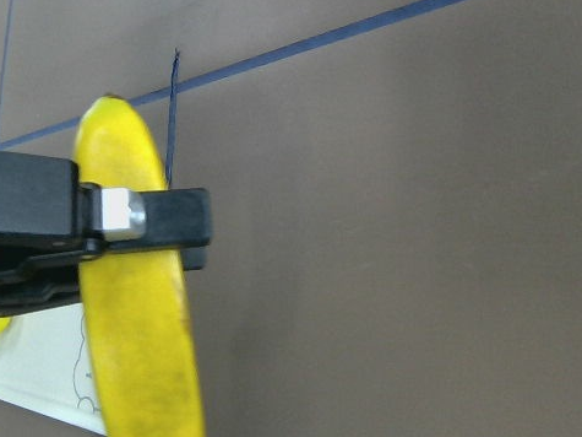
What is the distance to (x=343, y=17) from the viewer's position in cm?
41.0

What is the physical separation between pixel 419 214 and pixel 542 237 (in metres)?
0.07

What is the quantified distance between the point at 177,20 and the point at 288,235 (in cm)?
26.2

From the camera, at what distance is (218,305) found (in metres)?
0.46

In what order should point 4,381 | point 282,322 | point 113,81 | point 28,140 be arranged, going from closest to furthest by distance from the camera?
point 282,322
point 113,81
point 4,381
point 28,140

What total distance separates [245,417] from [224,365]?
4.3 centimetres

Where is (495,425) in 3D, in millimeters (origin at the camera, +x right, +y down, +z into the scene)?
(110, 111, 314)

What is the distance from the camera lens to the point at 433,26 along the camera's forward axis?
0.36 m

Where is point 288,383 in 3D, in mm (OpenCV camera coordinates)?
(-2, 117, 407)

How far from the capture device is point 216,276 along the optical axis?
468 millimetres

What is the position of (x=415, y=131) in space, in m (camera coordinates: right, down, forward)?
(0.080, -0.055, 0.362)

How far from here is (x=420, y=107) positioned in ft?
1.19

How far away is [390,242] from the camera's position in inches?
14.42

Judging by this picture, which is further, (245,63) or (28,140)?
(28,140)

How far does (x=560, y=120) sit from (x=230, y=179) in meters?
0.26

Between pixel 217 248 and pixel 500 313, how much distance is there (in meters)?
0.23

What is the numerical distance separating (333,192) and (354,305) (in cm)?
7.9

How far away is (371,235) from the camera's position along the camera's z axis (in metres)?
0.38

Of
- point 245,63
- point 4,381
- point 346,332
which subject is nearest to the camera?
point 346,332

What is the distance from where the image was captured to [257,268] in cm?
43.9

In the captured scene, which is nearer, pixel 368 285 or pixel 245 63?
pixel 368 285

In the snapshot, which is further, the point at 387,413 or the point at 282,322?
the point at 282,322

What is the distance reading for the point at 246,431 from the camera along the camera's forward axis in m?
0.43
